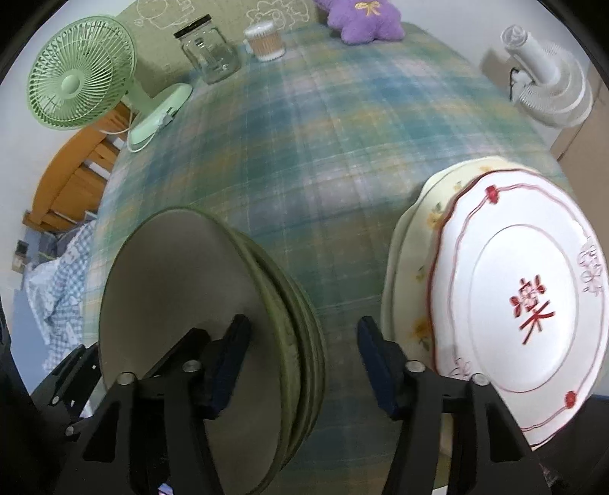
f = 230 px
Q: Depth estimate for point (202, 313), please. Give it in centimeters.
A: 13 centimeters
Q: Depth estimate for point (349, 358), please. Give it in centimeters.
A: 15 centimeters
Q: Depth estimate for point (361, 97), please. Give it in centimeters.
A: 21 centimeters
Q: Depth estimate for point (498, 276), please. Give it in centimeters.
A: 11 centimeters
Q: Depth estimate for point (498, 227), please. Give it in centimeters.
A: 11 centimeters
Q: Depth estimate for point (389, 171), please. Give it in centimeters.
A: 18 centimeters
